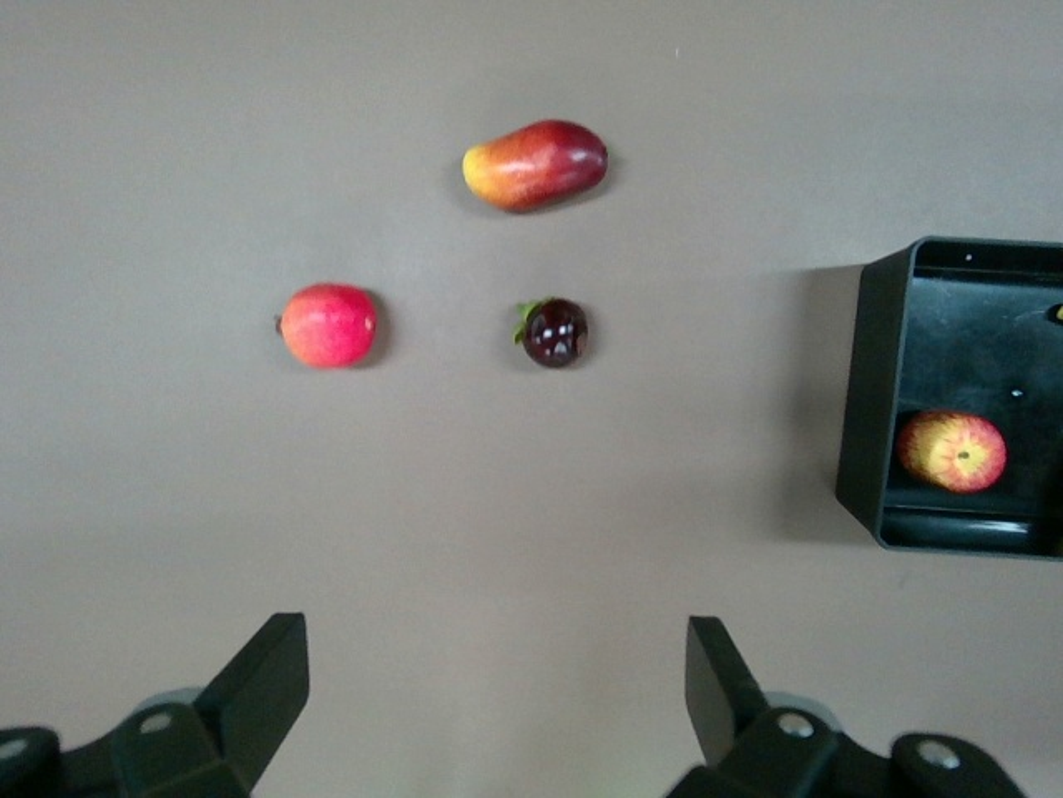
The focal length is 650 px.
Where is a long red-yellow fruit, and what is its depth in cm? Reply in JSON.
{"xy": [552, 158], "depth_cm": 52.0}
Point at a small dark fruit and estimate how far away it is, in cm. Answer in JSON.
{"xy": [552, 331], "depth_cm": 54.4}
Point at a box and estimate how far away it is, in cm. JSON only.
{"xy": [957, 331], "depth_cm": 57.7}
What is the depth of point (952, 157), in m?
0.56
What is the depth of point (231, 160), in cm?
58.8
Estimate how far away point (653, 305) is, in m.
0.59
